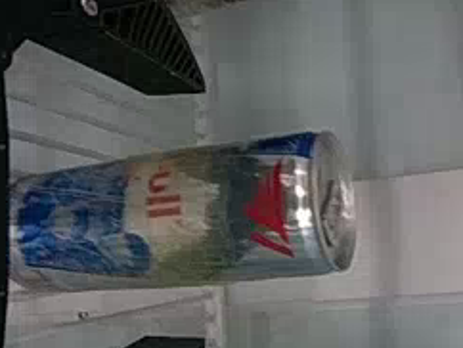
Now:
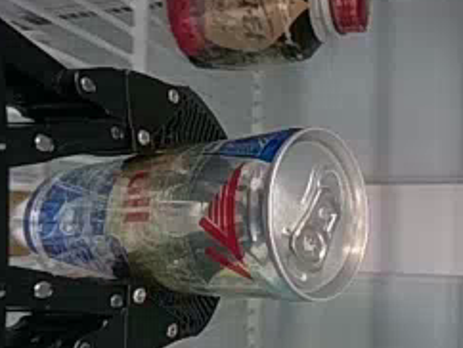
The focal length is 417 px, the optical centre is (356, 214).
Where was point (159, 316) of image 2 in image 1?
moved
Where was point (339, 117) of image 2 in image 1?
[307, 102]
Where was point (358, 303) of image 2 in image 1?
[354, 341]
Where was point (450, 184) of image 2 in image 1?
[461, 169]
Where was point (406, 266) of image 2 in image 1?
[414, 286]
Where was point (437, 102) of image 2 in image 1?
[430, 69]
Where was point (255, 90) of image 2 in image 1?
hidden
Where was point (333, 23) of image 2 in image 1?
out of view
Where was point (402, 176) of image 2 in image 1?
[396, 168]
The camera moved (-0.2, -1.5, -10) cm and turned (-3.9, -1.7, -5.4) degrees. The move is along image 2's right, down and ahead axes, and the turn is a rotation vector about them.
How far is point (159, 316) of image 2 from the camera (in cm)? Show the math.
Match in image 1: it moved, so can't triangulate
Estimated depth ≈ 13.0 cm
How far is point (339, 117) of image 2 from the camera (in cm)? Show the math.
Match in image 1: (307, 102)
Lens distortion: small
Corrected for the turn = (307, 102) rotated by (3.9, 1.7, 5.4) degrees = (331, 68)
Disparity in y = 68 − 117 = -49 px
Pixels from centre = 68 − 214 = -146 px
Depth = (focal length × move down − pixels from centre × move ahead) / disparity = (417 × (-1.5) − (-146) × (-10)) / (-49) = (-625.5 − 1460) / (-49) = -2085.5 / (-49) = 42.6 cm
